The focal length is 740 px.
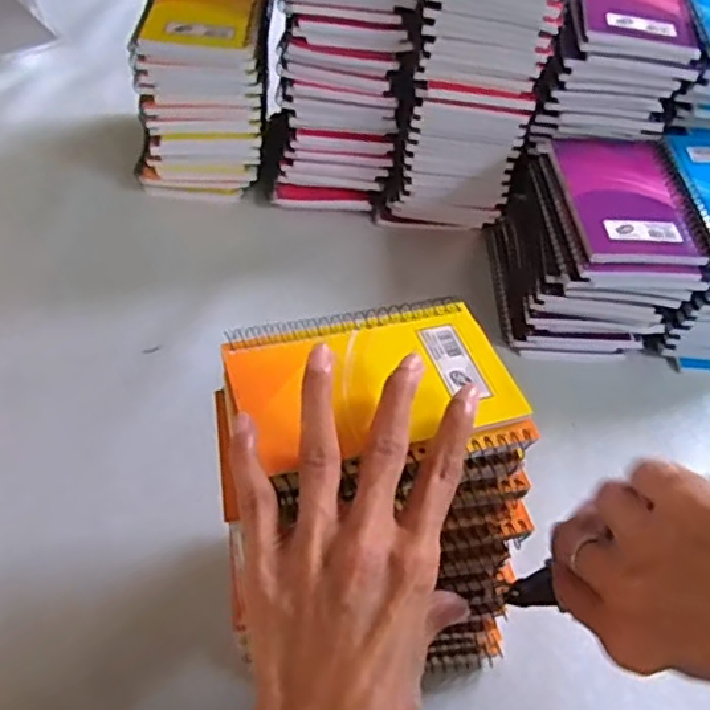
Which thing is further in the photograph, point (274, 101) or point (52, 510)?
point (274, 101)

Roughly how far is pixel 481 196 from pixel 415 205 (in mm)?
56

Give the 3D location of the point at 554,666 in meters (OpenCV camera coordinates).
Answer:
(0.109, 0.170, 0.406)

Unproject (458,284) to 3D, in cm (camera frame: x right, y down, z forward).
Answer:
(8.5, -5.8, 61.1)

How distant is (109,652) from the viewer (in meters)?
0.399

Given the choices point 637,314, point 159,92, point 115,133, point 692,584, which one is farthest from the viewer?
point 115,133

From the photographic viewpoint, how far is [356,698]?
10.35 inches

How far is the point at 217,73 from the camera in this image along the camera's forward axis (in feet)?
1.866

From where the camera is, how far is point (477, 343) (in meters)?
0.374

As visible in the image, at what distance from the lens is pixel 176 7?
0.590m

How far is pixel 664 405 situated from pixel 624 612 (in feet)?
0.997

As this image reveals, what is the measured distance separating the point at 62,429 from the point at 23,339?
8.6cm

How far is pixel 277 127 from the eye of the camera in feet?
2.005

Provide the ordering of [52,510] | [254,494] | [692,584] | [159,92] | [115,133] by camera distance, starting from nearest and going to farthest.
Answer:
[692,584] < [254,494] < [52,510] < [159,92] < [115,133]

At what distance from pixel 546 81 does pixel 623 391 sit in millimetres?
241

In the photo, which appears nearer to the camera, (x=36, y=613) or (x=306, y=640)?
(x=306, y=640)

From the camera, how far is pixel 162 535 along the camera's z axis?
17.53 inches

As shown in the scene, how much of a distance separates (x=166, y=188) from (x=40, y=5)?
1.247 feet

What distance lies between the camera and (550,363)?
0.554 metres

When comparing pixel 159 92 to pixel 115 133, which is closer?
pixel 159 92

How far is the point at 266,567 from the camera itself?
11.44 inches

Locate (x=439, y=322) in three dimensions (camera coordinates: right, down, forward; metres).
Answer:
(0.043, -0.017, 0.384)

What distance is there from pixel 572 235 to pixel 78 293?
0.366 m
